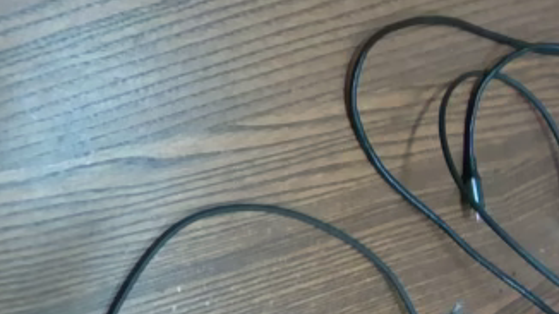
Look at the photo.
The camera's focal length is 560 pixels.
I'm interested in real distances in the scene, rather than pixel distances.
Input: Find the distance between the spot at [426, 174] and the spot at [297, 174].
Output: 10.1 centimetres
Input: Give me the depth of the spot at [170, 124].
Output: 31.3 centimetres
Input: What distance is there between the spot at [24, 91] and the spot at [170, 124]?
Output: 8.2 centimetres
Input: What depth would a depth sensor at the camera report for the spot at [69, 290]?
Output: 28.3 centimetres
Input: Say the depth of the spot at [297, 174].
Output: 35.3 centimetres
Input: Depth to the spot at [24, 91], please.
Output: 27.3 centimetres
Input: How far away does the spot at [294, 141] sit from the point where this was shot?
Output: 35.2 centimetres
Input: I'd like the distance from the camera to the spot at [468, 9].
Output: 42.6 centimetres
